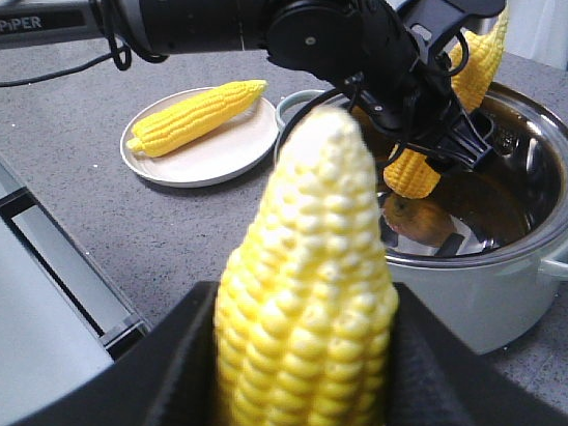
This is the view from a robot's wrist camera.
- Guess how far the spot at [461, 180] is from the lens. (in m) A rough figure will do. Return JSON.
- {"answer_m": 0.48}
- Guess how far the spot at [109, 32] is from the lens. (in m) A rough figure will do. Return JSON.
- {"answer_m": 0.30}
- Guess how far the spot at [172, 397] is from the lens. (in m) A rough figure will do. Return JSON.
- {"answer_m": 0.08}
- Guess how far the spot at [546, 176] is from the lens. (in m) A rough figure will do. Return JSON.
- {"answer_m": 0.39}
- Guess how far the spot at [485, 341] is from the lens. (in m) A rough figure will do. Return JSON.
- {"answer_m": 0.37}
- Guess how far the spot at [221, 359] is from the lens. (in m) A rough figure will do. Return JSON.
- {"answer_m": 0.10}
